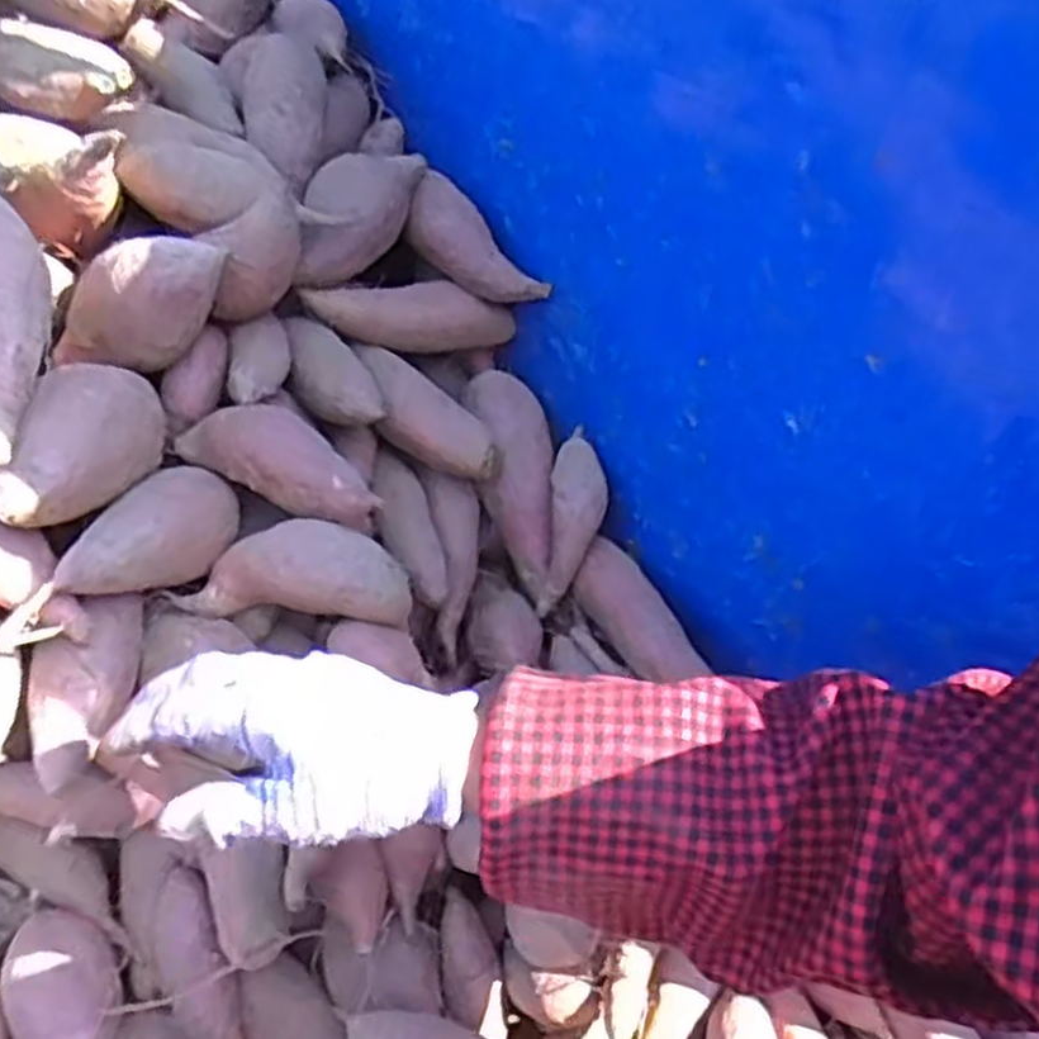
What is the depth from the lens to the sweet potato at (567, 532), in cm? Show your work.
Edges: (577, 426), (557, 605)
Physical span across the line of sight ≈ 12.8 cm
Span in pixels = √((577 - 557)² + (605 - 426)²) = 180 px
Focal length ≈ 950 px
Distance = focal length · physical span / span in pixels = 950 · 12.8 / 180 = 67.6 cm
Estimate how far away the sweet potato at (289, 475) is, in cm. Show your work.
Edges: (179, 434), (369, 529)
Physical span across the line of sight ≈ 13.1 cm
Span in pixels = √((369 - 179)² + (529 - 434)²) = 212 px
Distance = focal length · physical span / span in pixels = 950 · 13.1 / 212 = 58.7 cm
